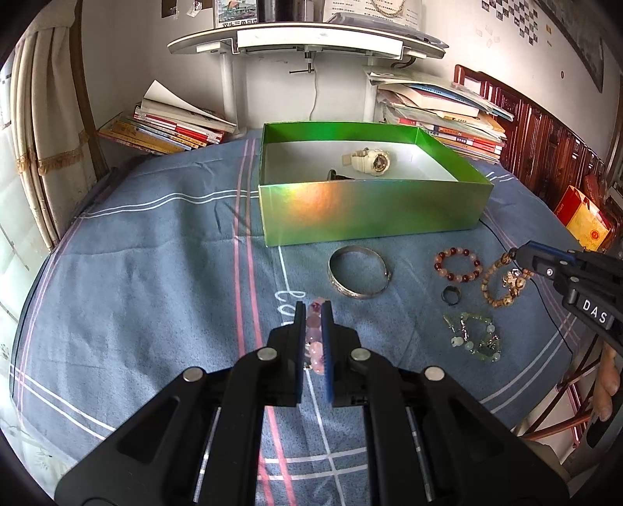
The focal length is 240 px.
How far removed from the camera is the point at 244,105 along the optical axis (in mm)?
534

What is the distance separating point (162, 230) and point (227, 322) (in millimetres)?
167

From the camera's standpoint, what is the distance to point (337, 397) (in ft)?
0.207

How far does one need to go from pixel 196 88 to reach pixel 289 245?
529 millimetres

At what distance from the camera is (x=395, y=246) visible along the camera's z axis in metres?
0.252

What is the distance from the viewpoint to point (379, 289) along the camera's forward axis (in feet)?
0.695

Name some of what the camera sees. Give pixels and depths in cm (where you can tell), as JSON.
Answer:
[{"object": "brown bead bracelet", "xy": [506, 282]}, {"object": "green box", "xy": [370, 206], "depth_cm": 22.4}]

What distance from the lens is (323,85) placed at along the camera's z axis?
0.529 meters

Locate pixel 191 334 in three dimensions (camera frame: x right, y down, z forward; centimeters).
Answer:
(-9.9, 7.2, 17.1)

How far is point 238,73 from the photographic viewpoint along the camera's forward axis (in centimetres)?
46.4

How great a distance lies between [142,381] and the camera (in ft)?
0.440

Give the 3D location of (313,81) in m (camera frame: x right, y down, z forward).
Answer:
(0.006, -0.431, 0.518)

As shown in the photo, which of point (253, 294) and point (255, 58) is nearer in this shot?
point (253, 294)

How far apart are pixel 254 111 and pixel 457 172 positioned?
513mm

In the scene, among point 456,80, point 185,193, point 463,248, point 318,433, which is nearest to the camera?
point 318,433

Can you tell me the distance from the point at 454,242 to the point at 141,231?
407mm

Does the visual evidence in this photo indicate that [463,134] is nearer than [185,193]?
No

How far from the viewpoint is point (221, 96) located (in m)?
0.491
